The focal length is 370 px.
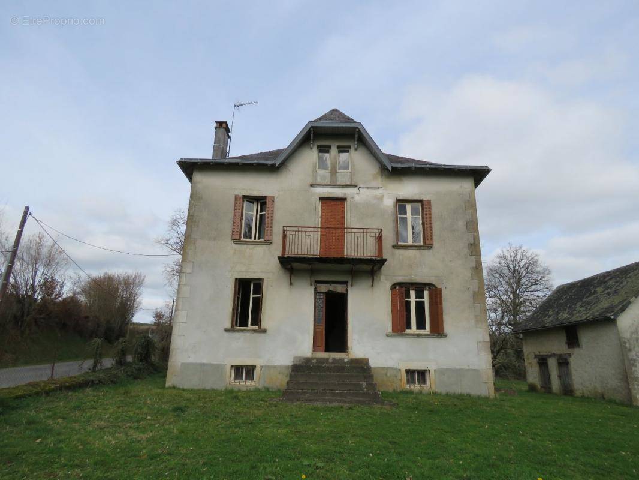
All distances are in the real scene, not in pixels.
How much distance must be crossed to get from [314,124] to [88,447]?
39.5ft

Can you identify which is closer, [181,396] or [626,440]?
[626,440]

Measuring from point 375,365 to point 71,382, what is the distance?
950cm

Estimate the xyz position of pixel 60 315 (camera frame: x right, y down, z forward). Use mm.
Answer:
(-20801, 6036, 30000)

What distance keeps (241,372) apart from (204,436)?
6.01 metres

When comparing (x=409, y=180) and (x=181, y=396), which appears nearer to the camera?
(x=181, y=396)

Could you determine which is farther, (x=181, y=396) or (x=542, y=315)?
(x=542, y=315)

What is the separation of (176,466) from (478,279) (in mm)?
11377

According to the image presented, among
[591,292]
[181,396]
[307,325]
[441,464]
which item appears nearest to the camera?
[441,464]

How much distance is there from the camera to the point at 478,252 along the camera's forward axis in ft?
45.6

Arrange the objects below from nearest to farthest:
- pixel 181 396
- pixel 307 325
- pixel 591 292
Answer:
1. pixel 181 396
2. pixel 307 325
3. pixel 591 292

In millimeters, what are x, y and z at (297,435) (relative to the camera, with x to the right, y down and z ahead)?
(-417, 3727, 7121)

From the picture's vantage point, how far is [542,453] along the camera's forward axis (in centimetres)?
666

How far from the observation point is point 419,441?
699 cm

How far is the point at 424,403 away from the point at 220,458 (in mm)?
6631

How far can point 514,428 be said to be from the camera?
27.2 feet

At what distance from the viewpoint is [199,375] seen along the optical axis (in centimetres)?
1267

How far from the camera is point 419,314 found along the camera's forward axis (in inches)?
532

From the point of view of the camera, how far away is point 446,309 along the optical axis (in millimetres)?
13312

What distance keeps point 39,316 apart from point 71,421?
82.6 feet

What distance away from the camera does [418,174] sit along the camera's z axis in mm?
14711

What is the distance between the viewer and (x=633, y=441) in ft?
25.6

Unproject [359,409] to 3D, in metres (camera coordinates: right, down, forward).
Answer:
(1.02, 4.34, 9.59)
